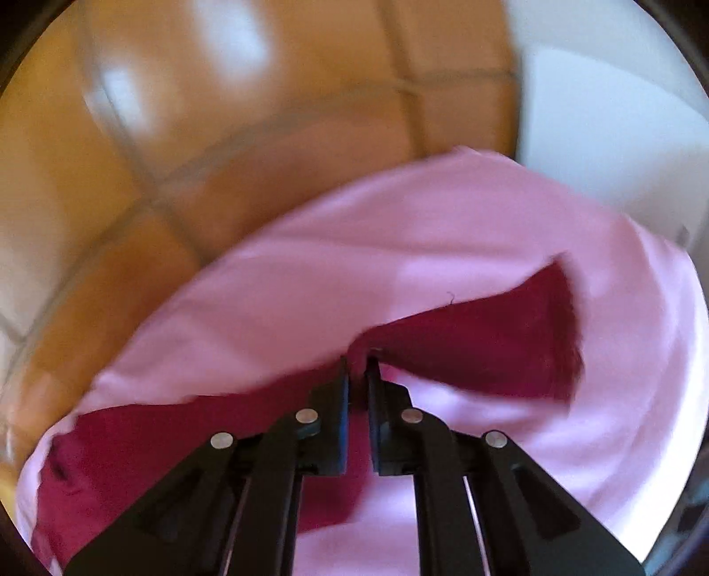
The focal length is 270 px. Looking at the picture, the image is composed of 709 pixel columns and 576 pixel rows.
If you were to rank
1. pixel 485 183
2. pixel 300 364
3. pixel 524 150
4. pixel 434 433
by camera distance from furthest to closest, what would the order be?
pixel 524 150
pixel 485 183
pixel 300 364
pixel 434 433

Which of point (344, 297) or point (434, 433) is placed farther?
point (344, 297)

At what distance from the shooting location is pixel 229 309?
0.948 ft

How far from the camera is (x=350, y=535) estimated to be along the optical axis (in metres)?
0.14

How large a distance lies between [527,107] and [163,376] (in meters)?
0.84

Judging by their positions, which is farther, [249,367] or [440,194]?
[440,194]

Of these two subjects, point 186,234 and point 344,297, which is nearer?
point 344,297

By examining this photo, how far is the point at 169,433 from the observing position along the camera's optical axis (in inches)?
7.97

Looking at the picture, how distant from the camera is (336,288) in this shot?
0.27 meters

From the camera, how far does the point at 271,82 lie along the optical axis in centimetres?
25.9

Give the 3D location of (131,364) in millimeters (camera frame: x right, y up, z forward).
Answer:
(-309, -90, 279)

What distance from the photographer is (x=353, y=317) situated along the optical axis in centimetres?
24.6

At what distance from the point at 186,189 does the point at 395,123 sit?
332mm

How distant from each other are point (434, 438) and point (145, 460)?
294 millimetres

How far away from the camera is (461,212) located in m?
0.30

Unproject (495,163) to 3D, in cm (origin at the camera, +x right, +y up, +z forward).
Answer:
(24.0, 23.1, 37.1)

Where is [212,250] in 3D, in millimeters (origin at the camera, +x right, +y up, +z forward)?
(-202, 73, 352)

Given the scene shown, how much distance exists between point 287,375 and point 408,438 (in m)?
0.17

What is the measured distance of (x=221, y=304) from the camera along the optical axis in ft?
0.97

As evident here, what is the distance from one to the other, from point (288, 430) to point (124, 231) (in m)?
0.38

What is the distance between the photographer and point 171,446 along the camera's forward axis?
0.632 ft

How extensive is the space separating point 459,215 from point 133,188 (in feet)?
1.37

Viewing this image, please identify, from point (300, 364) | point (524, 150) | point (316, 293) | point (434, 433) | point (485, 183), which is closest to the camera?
point (434, 433)
